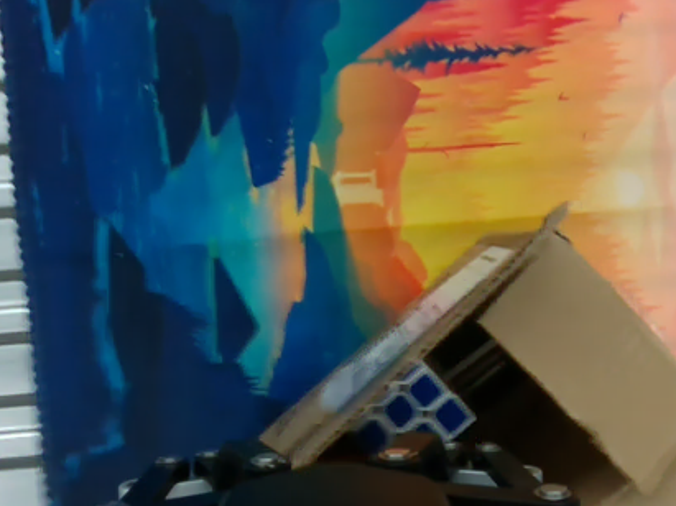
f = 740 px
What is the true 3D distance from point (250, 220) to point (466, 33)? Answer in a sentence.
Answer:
Point (466, 33) lies at a distance from point (250, 220) of about 17.9 centimetres.
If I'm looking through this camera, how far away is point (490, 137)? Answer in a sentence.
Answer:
From the viewpoint of this photo, point (490, 137) is 46.7 centimetres away.
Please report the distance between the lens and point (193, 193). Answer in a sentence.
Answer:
Point (193, 193) lies at roughly 46.7 centimetres from the camera.
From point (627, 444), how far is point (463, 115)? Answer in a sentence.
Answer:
Measured point to point, point (627, 444) and point (463, 115) are 22.7 centimetres apart.
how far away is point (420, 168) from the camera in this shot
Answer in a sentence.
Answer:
Seen from the camera, point (420, 168) lies at a depth of 46.8 centimetres.
